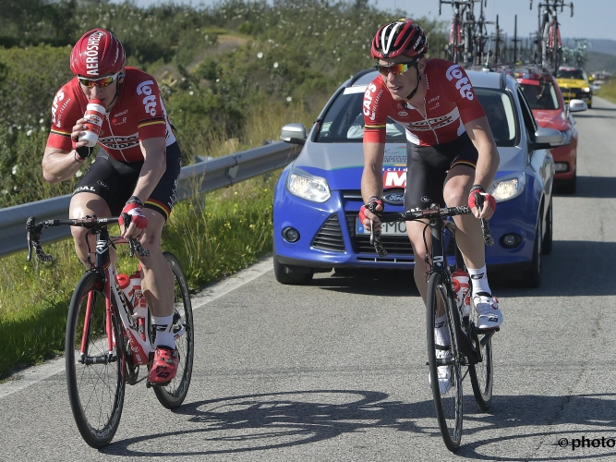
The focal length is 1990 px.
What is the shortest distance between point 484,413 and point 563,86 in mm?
67949

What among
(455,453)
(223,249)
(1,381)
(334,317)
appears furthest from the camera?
(223,249)

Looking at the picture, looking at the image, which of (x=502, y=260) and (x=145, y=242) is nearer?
(x=145, y=242)

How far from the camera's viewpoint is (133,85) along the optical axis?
950 cm

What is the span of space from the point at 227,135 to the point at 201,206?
50.9 feet

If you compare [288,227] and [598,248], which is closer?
[288,227]

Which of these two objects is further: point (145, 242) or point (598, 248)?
point (598, 248)

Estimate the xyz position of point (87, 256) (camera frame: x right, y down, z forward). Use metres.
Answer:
(-1.03, 0.12, 9.30)

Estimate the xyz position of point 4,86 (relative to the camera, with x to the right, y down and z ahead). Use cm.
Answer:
(-538, -256, 3519)

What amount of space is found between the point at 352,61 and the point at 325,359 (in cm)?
5457

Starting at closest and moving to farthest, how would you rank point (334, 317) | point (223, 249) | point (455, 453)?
point (455, 453) < point (334, 317) < point (223, 249)

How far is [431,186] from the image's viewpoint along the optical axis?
1034 centimetres

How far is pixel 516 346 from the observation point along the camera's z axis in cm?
1258

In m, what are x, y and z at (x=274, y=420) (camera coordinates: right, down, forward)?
(-0.16, 0.94, 9.79)

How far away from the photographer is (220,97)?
118 ft

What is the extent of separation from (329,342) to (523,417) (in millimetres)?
3075

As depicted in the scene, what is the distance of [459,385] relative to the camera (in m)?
8.93

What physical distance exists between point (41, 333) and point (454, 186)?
353 centimetres

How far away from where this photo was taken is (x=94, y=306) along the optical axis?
889cm

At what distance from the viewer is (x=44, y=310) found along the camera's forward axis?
44.0 feet

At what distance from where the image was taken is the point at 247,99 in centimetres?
3978

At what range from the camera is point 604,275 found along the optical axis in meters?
17.0

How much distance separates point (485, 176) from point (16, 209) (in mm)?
4718
